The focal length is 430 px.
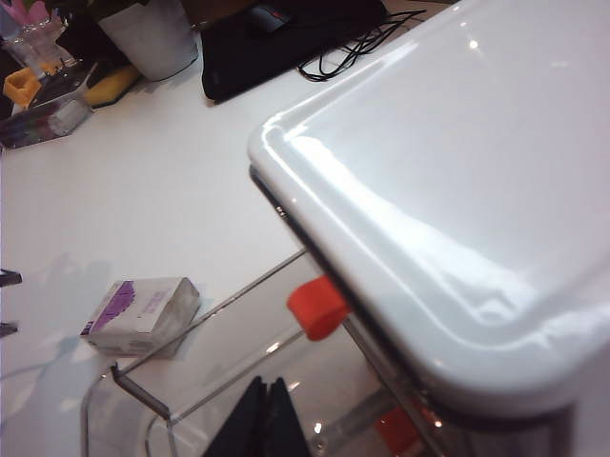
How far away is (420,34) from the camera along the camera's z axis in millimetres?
169

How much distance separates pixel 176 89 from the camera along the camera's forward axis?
0.751 meters

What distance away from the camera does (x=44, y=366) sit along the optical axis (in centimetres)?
35.9

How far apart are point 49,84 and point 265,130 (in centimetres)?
98.4

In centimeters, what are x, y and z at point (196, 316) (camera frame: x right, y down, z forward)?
(-8.7, 6.9, 33.4)

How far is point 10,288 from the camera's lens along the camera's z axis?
1.547ft

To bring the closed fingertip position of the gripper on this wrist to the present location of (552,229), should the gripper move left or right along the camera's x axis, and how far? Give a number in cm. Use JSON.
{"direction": "right", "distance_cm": 5.7}

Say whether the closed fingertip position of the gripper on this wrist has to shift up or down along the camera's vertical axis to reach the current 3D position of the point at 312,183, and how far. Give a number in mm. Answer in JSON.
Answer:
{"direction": "up", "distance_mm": 50}

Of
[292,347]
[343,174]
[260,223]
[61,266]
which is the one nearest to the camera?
[343,174]

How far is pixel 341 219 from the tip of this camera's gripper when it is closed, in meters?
0.045

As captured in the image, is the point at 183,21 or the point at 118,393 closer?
the point at 118,393

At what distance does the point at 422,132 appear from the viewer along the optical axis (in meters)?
0.125

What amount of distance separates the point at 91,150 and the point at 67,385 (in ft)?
1.505

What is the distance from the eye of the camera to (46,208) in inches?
23.46

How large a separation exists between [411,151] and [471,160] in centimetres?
1.7

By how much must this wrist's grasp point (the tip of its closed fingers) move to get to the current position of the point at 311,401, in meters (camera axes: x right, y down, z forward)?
(0.009, 0.063, 0.154)

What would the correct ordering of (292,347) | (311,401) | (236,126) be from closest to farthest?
(311,401), (292,347), (236,126)

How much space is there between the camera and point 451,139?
0.389 ft

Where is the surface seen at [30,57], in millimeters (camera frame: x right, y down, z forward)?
(-684, -414, 1058)

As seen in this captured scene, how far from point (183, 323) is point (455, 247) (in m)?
0.267

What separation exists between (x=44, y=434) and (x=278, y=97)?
0.436 metres

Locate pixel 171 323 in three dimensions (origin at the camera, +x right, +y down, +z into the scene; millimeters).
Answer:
(-99, 68, 308)

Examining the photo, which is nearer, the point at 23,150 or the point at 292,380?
the point at 292,380

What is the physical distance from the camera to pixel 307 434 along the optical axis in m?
0.236

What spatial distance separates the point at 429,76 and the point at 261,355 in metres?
0.207

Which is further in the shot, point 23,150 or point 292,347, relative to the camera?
point 23,150

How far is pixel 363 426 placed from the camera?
229mm
